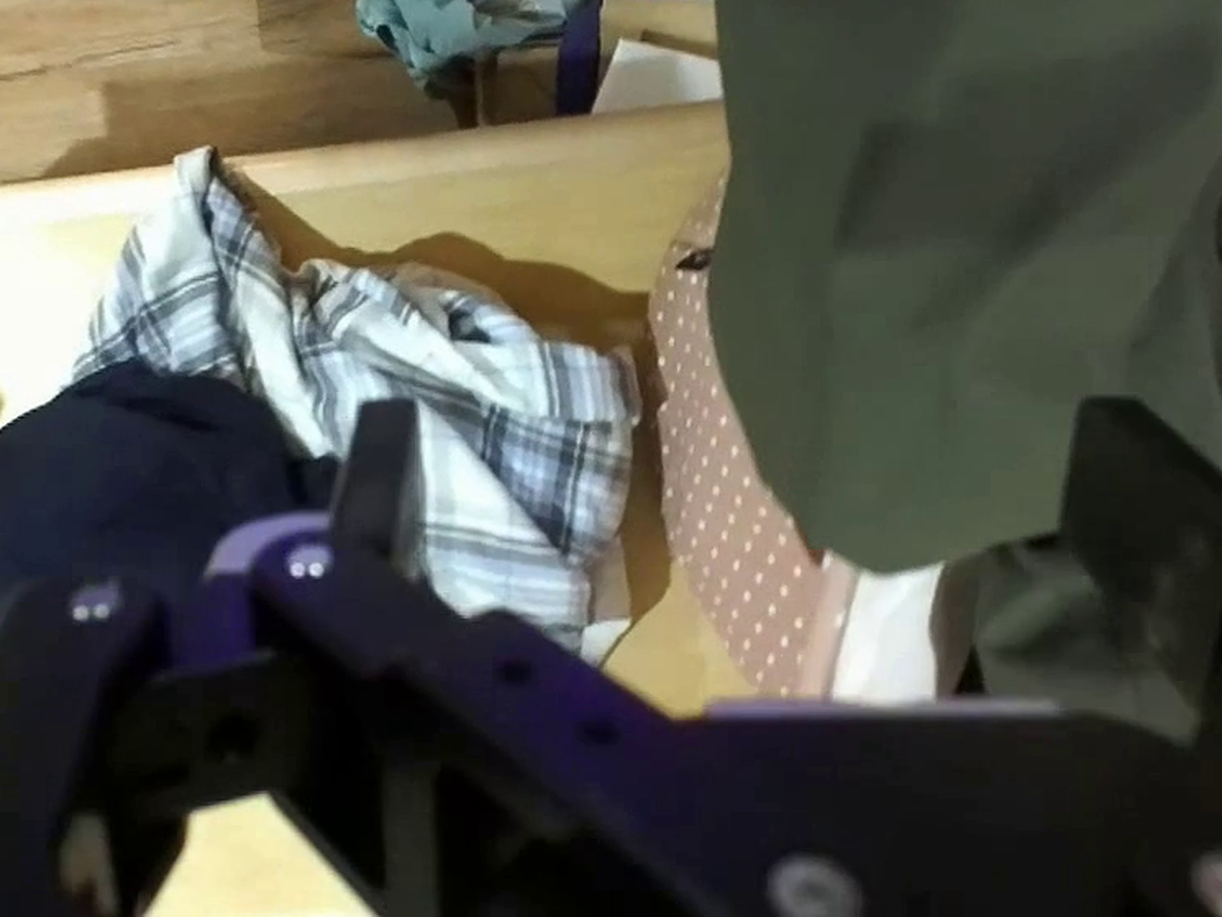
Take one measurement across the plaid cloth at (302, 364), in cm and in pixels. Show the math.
Actual span ≈ 33.0 cm
Edge pixels: (117, 272), (618, 521)
Span in the image = sqrt((618 - 117)^2 + (521 - 272)^2) = 559 px
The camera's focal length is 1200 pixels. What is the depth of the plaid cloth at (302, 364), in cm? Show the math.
Depth = focal length * actual span / span in the image = 1200 * 33.0 / 559 = 70.8 cm
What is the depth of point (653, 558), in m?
0.728
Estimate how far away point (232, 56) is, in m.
1.159
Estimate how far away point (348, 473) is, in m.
0.135
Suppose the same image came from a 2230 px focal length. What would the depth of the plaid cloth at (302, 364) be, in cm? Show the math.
Depth = focal length * actual span / span in the image = 2230 * 33.0 / 559 = 131.6 cm
